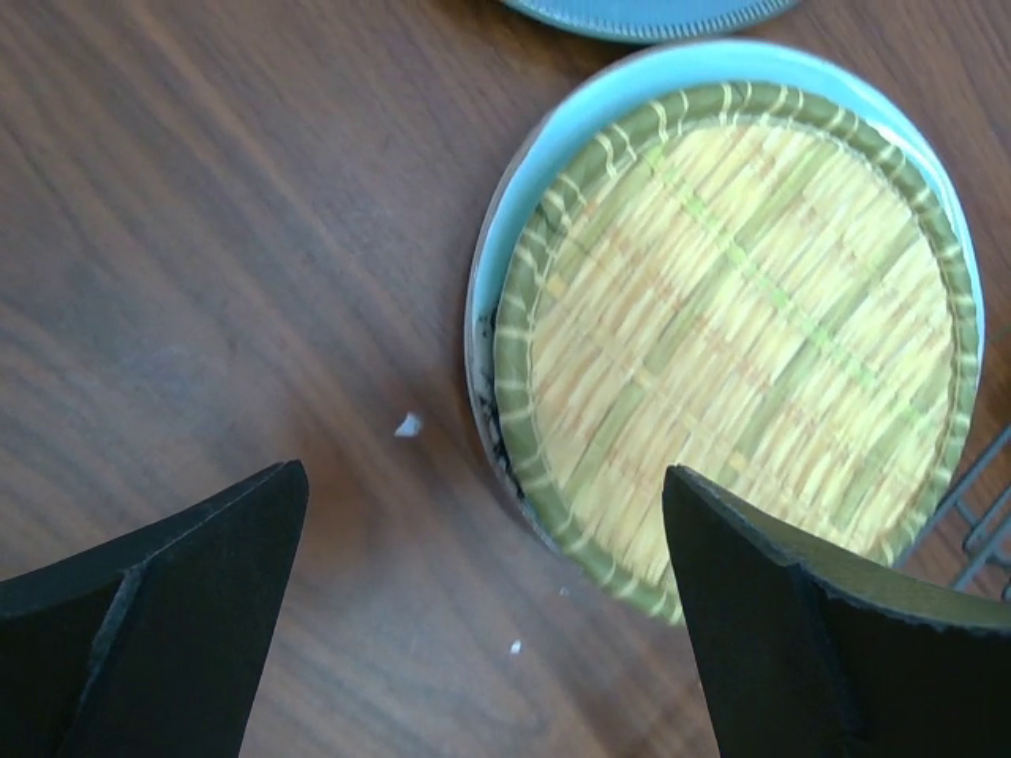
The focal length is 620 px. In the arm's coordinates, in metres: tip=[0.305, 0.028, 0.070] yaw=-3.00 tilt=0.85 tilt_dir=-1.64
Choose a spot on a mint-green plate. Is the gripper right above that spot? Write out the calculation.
Mint-green plate: at (537, 174)
Going straight down, the gripper lands at: (447, 453)
Gap right in the image ~ 0.024 m
Gap up in the image ~ 0.088 m
Image right, in the arm's axes = (cos(yaw), sin(yaw)) = (cos(-3.00), sin(-3.00)) = (-0.990, -0.141)
Image up, in the arm's axes = (-sin(yaw), cos(yaw)) = (0.141, -0.990)
Move = gap right * image right + gap up * image up = 0.024 * (-0.990, -0.141) + 0.088 * (0.141, -0.990) = (-0.011, -0.091) m
New position = tip + move = (0.305, 0.028) + (-0.011, -0.091) = (0.294, -0.063) m
Distance to move = sqrt((-0.011)**2 + (-0.091)**2) = 0.092 m
Lined up (within 0.02 m)? 0.092 >= 0.02, so no
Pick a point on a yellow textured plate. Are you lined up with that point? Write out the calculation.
Yellow textured plate: at (735, 332)
Going straight down, the gripper lands at: (447, 453)
Gap right in the image ~ 0.097 m
Gap up in the image ~ 0.042 m
Image right, in the arm's axes = (cos(yaw), sin(yaw)) = (cos(-3.00), sin(-3.00)) = (-0.990, -0.141)
Image up, in the arm's axes = (-sin(yaw), cos(yaw)) = (0.141, -0.990)
Move = gap right * image right + gap up * image up = 0.097 * (-0.990, -0.141) + 0.042 * (0.141, -0.990) = (-0.090, -0.055) m
New position = tip + move = (0.305, 0.028) + (-0.090, -0.055) = (0.215, -0.027) m
Distance to move = sqrt((-0.090)**2 + (-0.055)**2) = 0.105 m
Lined up (within 0.02 m)? 0.105 >= 0.02, so no
